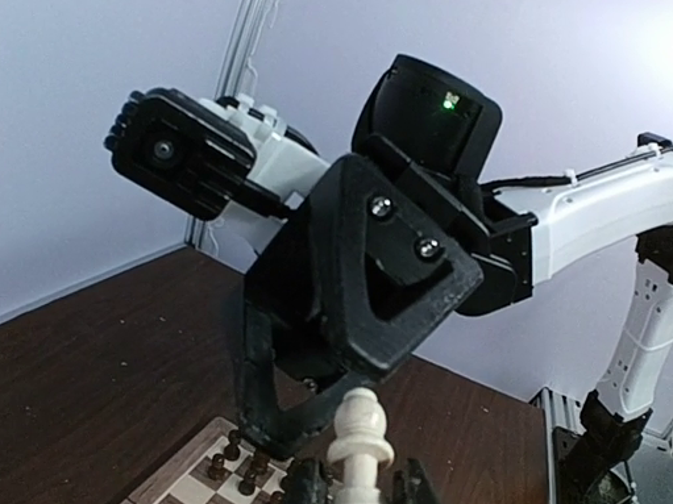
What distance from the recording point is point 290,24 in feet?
2.339

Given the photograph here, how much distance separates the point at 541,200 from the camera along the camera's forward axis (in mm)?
271

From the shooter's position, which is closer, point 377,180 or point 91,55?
point 377,180

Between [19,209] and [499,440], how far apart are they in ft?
2.329

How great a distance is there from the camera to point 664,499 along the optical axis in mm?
476

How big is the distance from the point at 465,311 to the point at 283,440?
0.177m

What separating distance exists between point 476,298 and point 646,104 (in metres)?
0.539

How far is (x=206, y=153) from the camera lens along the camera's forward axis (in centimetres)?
16.2

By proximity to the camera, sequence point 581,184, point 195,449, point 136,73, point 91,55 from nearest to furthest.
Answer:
point 581,184
point 195,449
point 91,55
point 136,73

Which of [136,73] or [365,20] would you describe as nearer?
[136,73]

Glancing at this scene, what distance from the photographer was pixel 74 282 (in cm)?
60.7

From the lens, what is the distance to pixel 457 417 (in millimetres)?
579

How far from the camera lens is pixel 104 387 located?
441 mm

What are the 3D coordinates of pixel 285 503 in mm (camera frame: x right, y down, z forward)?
(-10, 47, 73)

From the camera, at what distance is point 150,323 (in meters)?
0.573

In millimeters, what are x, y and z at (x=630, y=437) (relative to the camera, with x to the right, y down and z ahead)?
(348, 223, 417)

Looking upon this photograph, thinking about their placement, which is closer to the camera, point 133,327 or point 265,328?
point 265,328

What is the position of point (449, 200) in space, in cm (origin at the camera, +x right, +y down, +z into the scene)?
(4.5, -2.1, 17.4)

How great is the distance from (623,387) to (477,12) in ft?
1.856

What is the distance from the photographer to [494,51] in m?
0.602

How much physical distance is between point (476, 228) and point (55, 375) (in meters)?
0.476

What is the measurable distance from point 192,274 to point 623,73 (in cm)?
76.7

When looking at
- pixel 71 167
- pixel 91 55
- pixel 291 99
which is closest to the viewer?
pixel 91 55
